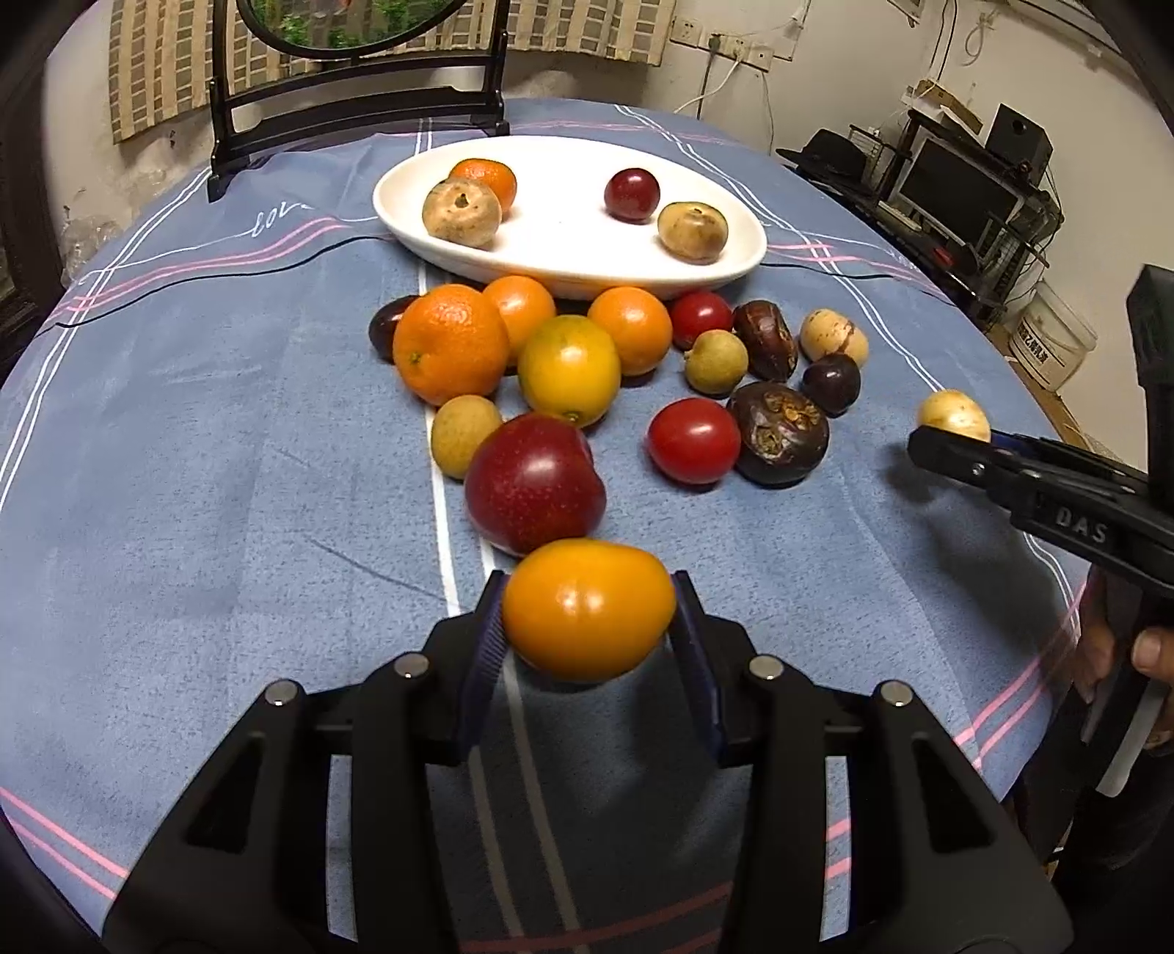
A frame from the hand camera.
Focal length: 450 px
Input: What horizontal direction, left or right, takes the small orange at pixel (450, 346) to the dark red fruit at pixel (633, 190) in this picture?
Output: Right.
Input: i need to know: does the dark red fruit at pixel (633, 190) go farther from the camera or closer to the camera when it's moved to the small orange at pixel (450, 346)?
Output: Closer.
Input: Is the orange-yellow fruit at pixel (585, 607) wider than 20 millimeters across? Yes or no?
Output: Yes.
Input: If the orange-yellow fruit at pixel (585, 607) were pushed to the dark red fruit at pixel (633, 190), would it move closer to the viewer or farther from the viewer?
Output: Farther.
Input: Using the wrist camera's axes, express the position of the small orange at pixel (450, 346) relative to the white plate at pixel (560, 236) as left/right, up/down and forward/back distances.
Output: Left 29 millimeters; down 102 millimeters; back 113 millimeters.
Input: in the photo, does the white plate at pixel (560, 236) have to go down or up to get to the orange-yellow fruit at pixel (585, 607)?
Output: Down.
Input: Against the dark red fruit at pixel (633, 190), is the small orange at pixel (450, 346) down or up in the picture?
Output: Down.
